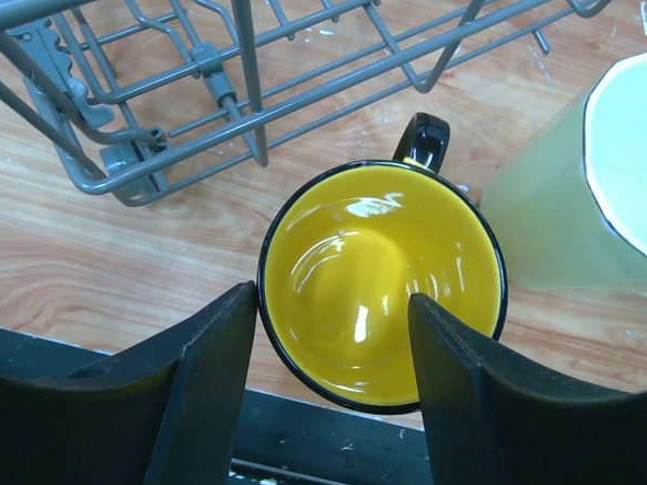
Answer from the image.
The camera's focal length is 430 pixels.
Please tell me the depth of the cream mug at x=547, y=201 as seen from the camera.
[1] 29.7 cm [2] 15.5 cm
2
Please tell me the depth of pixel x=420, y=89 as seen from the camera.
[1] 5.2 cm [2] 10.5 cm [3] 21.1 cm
3
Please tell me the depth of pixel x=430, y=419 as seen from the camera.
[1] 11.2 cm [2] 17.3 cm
1
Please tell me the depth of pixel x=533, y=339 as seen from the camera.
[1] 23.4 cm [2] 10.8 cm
1
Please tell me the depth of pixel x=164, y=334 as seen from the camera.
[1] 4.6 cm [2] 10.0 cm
2
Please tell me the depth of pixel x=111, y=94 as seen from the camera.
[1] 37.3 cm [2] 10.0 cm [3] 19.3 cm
3
